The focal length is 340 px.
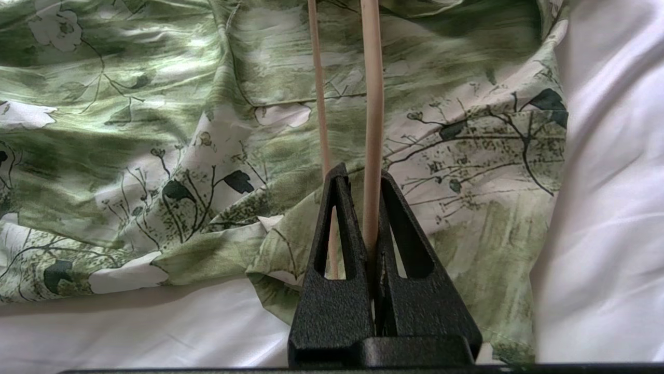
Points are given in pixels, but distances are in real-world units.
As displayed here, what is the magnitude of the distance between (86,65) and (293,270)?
0.851 feet

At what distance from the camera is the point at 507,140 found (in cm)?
20.4

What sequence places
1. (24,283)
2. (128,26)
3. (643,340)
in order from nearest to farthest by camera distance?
(643,340)
(24,283)
(128,26)

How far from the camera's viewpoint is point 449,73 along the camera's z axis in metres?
0.231

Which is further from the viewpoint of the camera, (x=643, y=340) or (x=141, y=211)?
(x=141, y=211)

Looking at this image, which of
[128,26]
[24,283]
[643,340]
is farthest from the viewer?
[128,26]

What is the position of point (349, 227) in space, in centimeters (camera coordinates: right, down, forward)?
(0.5, 1.1, 9.9)

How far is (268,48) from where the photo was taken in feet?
0.886

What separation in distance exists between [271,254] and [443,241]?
103 mm

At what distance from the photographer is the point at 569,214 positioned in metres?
0.211

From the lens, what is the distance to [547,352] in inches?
7.44

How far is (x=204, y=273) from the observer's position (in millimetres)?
219

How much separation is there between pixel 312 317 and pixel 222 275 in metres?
0.162

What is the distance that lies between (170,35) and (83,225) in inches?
6.65

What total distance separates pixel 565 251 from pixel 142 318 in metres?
0.275

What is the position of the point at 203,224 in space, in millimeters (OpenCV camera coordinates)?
(-92, 25, 236)

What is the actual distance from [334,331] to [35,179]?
292 millimetres

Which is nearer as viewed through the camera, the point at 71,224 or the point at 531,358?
the point at 531,358

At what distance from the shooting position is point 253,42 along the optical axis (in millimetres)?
270

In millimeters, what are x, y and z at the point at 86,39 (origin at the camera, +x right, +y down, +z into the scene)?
(-211, -127, 282)

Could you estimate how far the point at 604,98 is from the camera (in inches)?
9.05

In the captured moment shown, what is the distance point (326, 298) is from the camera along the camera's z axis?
78mm
